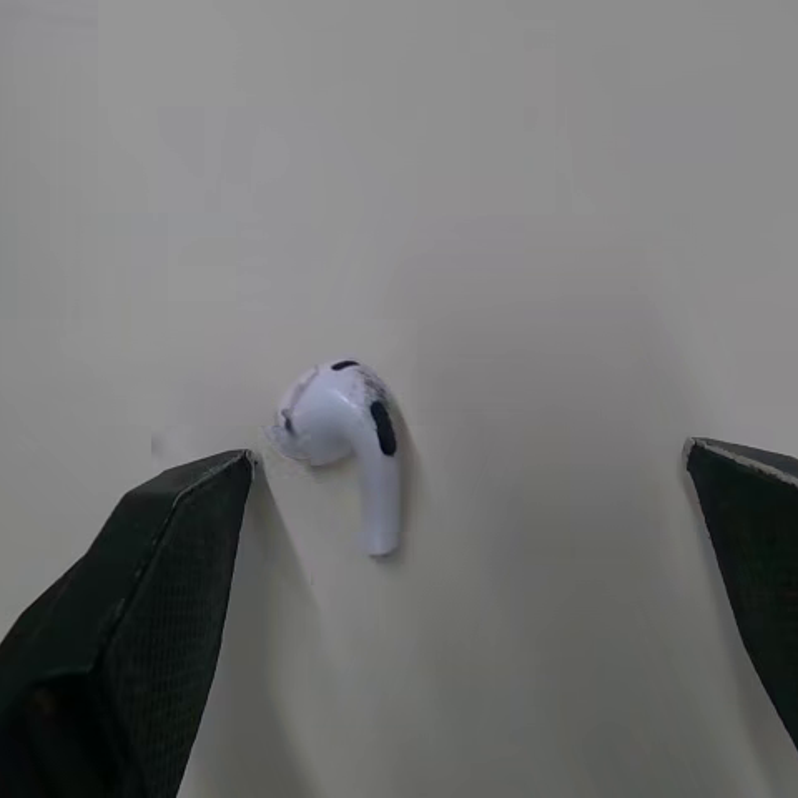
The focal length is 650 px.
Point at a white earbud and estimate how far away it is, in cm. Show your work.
Location: (334, 414)
Edges: (298, 379), (399, 495)
Size in the image = √((399 − 298)² + (495 − 379)²) = 154 px
Physical size ≈ 2.6 cm
Depth = focal length × physical size ÷ size in the image = 650 × 2.6 ÷ 154 = 11.0 cm
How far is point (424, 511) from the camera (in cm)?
11.0
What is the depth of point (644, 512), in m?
0.111
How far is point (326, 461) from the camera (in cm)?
10.9
